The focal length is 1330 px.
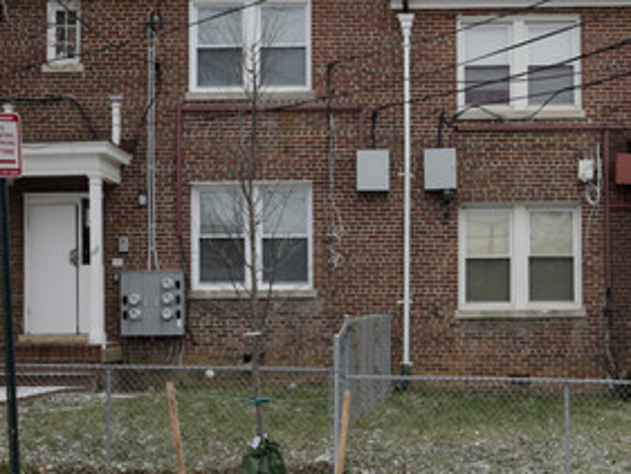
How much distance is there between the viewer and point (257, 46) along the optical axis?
1917 centimetres

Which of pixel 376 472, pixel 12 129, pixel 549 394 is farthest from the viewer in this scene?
pixel 549 394

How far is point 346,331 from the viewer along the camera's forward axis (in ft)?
43.0

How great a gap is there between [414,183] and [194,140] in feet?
10.7

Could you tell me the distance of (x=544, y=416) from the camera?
1566 cm

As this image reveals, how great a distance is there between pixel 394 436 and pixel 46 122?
8209 mm

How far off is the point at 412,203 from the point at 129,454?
705 cm

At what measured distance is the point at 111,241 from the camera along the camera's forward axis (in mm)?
19581

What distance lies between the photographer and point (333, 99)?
1920 cm

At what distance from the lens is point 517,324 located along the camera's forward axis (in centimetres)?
1903

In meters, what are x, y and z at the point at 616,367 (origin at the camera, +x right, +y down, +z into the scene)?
(4.28, 1.86, 18.74)

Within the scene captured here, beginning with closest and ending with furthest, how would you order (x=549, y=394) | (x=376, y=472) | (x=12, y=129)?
1. (x=12, y=129)
2. (x=376, y=472)
3. (x=549, y=394)

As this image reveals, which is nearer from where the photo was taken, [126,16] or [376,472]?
[376,472]

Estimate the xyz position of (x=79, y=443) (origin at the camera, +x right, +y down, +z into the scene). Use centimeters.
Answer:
(-239, 210, 1381)

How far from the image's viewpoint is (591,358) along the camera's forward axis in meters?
18.9

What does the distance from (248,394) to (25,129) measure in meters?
5.52

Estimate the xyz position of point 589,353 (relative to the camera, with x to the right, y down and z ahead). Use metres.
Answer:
(3.92, 1.67, 18.87)

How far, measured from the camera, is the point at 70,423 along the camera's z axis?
1465 centimetres

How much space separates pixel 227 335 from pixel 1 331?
3.25 m

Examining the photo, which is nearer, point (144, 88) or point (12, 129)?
point (12, 129)

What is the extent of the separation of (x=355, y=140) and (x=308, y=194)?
1057 mm

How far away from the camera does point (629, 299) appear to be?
18834mm

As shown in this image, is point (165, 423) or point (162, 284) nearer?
point (165, 423)
